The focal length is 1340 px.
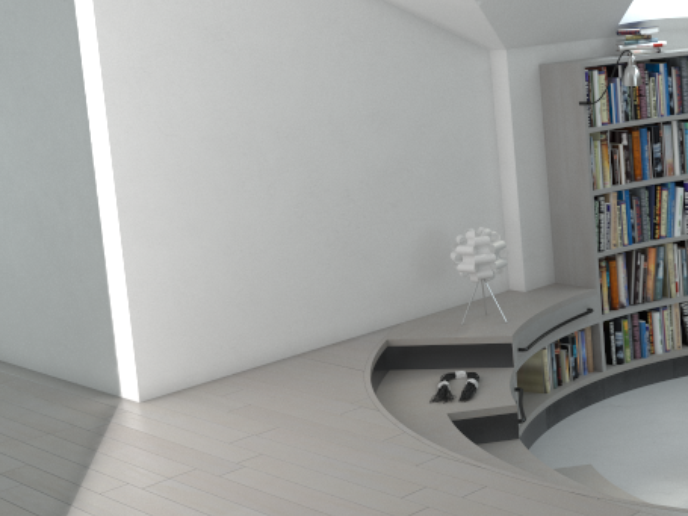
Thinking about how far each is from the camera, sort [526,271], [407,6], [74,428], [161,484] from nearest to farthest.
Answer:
[161,484]
[74,428]
[407,6]
[526,271]

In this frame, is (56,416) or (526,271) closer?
(56,416)

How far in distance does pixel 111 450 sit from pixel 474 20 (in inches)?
123

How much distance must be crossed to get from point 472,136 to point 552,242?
0.88 meters

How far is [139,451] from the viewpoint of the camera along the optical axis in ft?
19.3

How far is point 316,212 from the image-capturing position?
723cm

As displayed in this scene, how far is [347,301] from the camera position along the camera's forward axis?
292 inches

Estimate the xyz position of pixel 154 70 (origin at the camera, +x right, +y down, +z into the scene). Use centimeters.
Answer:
(-91, -91, 653)

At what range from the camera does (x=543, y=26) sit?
7.79 meters

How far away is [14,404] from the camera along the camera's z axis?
22.4 feet

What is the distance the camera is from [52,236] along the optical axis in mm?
7026

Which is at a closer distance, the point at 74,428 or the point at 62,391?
the point at 74,428

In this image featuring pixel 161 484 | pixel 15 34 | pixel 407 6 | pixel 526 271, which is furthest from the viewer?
pixel 526 271

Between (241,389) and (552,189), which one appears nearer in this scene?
(241,389)

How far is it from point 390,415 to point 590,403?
95.8 inches

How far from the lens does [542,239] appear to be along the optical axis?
8198 millimetres

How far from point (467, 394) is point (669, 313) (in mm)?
2243

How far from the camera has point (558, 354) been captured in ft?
25.9

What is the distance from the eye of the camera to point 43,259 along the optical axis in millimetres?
7151

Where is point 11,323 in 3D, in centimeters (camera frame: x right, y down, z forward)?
(-183, 35, 759)

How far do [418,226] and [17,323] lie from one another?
2.28 meters

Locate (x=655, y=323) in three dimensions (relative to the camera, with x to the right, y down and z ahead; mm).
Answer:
(1957, 410, 8350)

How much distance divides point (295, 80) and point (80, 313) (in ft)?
5.32
